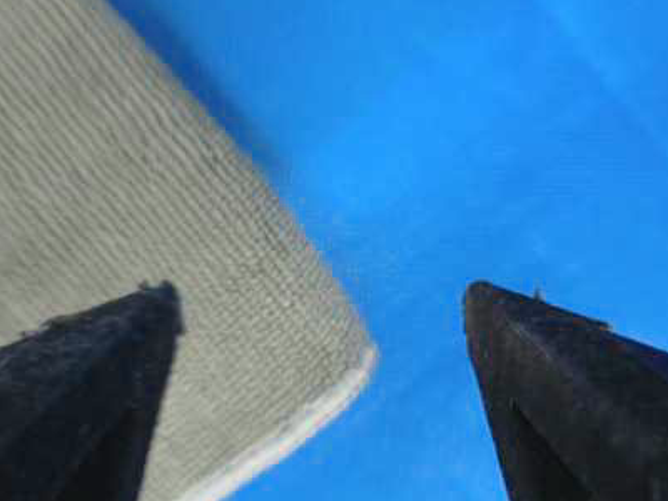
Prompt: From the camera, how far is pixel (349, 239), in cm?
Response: ~26.3 centimetres

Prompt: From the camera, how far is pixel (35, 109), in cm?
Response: ~22.9 centimetres

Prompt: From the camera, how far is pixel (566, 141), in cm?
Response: ~27.9 centimetres

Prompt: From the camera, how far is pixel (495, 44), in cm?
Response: ~27.2 centimetres

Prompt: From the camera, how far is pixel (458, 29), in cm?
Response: ~26.9 centimetres

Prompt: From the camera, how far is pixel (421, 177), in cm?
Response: ~26.8 centimetres

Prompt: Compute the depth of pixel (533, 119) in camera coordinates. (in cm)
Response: ~27.6 centimetres

